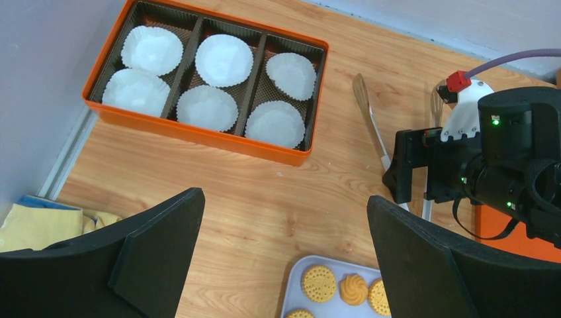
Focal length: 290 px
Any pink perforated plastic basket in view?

no

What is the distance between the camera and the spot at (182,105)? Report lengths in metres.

0.421 meters

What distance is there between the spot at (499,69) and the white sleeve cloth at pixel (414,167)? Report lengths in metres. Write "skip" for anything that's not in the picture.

skip

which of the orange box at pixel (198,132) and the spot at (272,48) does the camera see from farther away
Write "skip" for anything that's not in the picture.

the spot at (272,48)

